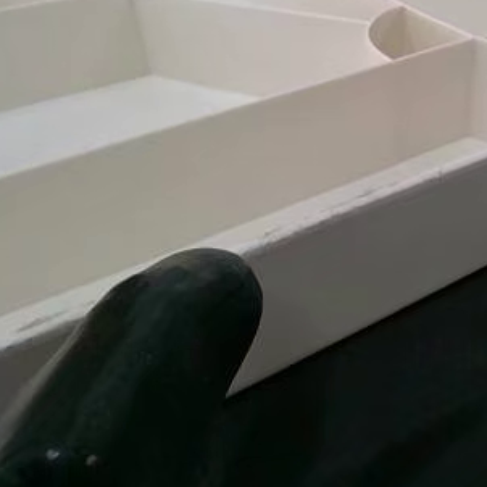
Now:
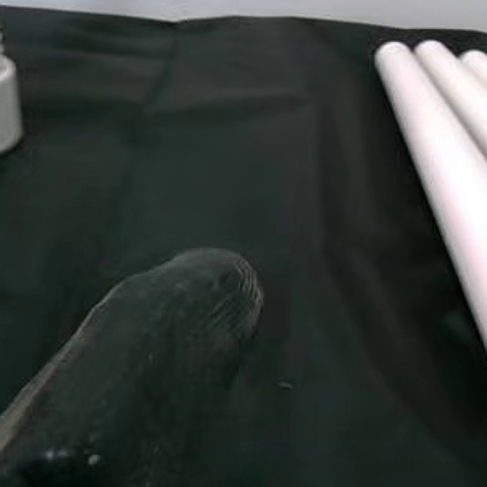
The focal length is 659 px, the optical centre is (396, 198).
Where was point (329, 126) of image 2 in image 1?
out of view
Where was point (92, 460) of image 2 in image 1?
on the gripper
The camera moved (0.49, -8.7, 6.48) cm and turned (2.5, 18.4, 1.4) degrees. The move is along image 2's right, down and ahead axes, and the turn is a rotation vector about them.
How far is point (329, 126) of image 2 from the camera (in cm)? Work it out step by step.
In image 1: out of view, so can't triangulate
Depth by eye ~ 35.8 cm
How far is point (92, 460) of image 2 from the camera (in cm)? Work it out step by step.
In image 1: it moves with the camera, so can't triangulate
Depth by eye ~ 5.7 cm
